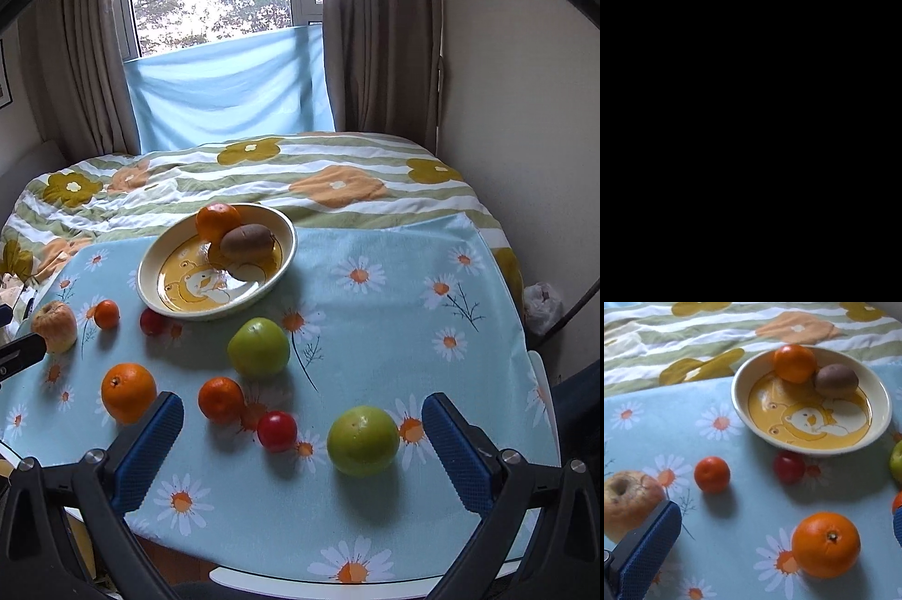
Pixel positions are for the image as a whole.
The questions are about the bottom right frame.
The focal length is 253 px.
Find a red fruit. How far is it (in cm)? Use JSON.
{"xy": [789, 467], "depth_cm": 24.4}
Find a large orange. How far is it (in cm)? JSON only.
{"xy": [825, 544], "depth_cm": 17.7}
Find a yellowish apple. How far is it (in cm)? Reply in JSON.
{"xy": [627, 504], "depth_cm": 16.3}
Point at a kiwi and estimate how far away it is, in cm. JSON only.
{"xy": [836, 380], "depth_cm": 31.5}
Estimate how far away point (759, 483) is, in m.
0.256
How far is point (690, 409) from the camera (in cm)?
31.7
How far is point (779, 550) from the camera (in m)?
0.211
